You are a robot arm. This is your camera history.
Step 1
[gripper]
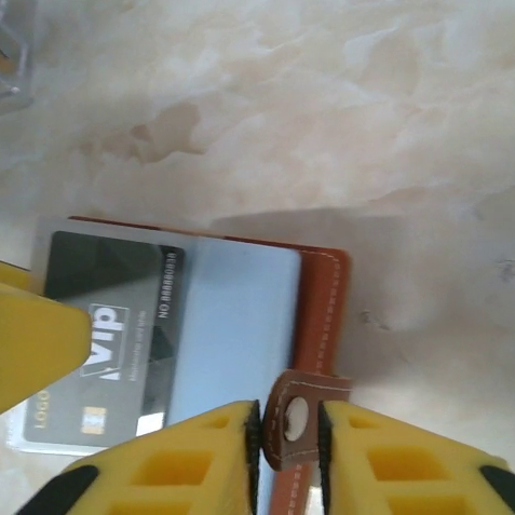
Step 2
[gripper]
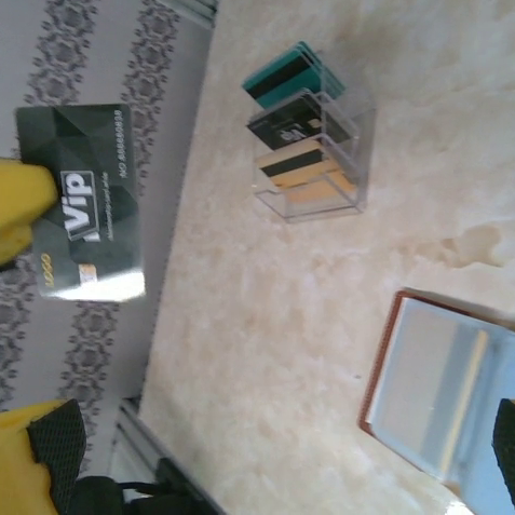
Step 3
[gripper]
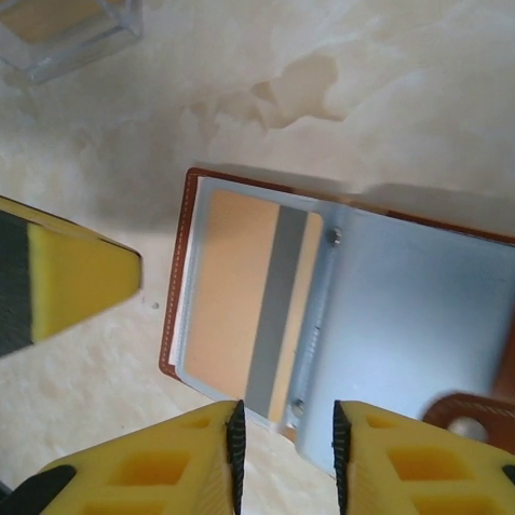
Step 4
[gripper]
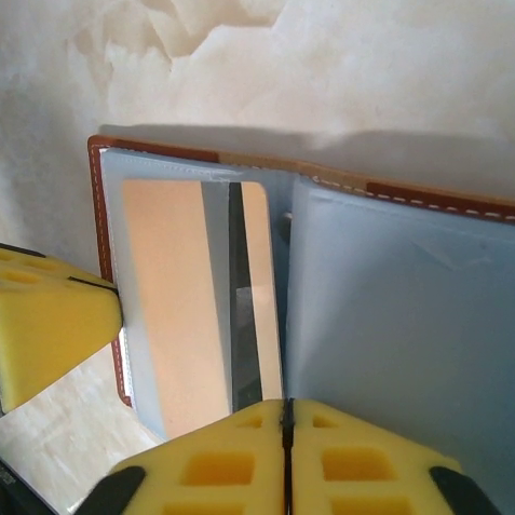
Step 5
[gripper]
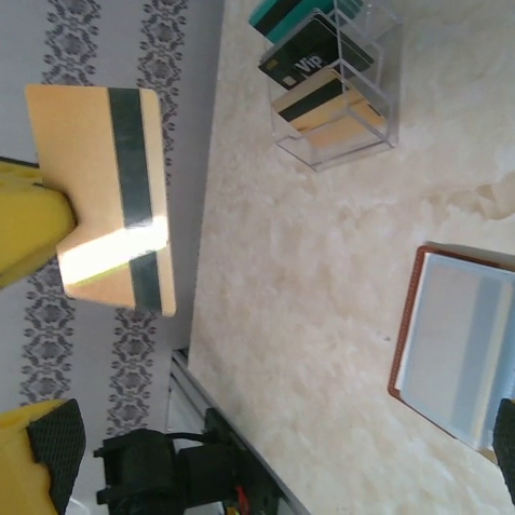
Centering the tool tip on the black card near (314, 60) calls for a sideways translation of 2.2 centimeters right.
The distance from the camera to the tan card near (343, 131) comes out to 34.0 centimeters.
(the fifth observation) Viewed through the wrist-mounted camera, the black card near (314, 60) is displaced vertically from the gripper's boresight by 6.9 centimeters up.
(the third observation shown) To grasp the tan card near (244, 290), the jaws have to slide left.
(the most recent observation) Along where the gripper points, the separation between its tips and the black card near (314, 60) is 29.0 centimeters.
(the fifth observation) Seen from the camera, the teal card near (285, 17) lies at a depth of 33.2 centimeters.
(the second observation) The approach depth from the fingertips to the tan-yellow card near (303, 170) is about 29.5 centimeters.
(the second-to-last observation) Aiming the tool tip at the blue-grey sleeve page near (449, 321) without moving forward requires 2.6 centimeters right and 3.3 centimeters up.
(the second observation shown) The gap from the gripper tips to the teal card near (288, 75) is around 33.0 centimeters.
